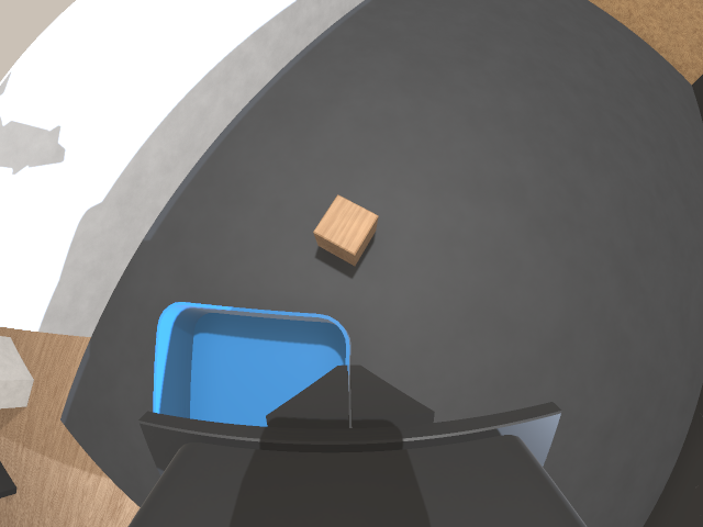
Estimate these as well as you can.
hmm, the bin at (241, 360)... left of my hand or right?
left

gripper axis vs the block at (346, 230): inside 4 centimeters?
no

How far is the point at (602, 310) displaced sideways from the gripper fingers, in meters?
right: 0.351 meters

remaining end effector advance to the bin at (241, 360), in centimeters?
approximately 20.6 centimeters

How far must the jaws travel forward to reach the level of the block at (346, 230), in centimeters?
approximately 21.0 centimeters

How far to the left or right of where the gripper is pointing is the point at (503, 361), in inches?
right: 7.1 inches

